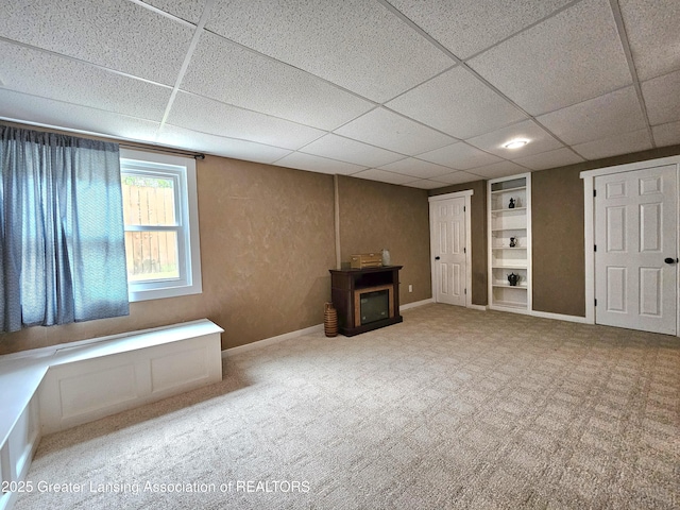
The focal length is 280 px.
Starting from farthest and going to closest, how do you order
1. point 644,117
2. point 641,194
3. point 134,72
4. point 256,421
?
1. point 641,194
2. point 644,117
3. point 256,421
4. point 134,72

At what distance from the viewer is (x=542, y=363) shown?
2.84 meters

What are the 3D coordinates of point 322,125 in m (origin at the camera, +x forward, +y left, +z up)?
(2.51, 0.16, 1.15)

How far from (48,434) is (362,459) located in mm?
2240

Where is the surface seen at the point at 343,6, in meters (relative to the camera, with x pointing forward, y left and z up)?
(1.25, -0.02, 1.10)

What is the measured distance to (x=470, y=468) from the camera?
1.57 meters

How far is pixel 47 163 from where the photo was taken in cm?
234

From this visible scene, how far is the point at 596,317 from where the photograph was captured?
4.05 metres

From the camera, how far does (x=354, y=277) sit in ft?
13.4

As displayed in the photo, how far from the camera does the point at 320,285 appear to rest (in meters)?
4.23

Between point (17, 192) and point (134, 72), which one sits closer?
point (134, 72)

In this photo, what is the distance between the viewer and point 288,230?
153 inches

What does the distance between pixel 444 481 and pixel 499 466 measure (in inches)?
13.7

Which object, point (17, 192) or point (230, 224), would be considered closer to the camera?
point (17, 192)

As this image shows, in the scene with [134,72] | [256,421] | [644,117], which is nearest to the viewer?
[134,72]

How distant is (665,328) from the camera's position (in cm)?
354

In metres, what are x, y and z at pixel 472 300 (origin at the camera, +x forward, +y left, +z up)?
(5.29, -2.48, -0.85)

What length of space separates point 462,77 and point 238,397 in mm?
2949

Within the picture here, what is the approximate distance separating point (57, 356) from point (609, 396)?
172 inches

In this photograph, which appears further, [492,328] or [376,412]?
[492,328]

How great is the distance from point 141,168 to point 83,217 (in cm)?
74

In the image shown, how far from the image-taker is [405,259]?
5.46m

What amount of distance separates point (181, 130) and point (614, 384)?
4366mm
